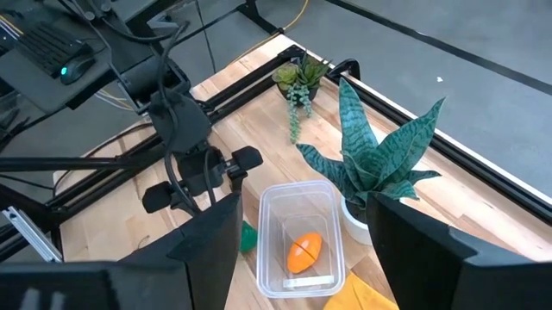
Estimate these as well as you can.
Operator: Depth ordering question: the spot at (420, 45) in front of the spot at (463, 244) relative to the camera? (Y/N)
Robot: N
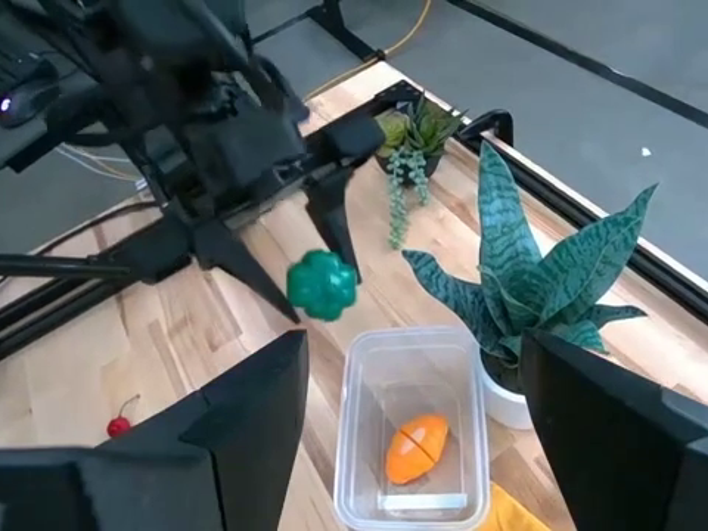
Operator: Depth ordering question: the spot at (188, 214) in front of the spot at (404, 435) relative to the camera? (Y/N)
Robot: Y
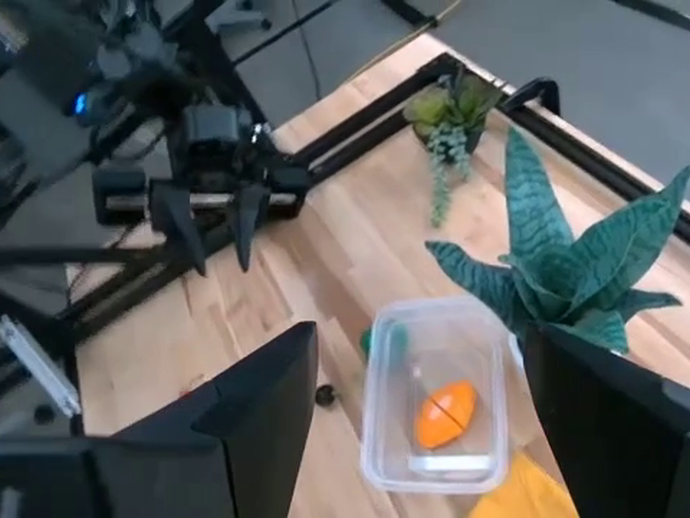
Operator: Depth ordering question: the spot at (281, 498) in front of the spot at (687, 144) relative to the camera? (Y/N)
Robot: Y
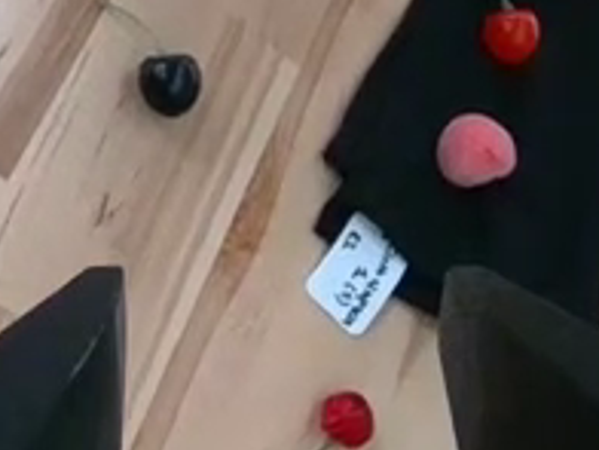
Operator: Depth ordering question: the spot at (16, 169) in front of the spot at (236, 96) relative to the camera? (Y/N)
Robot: Y
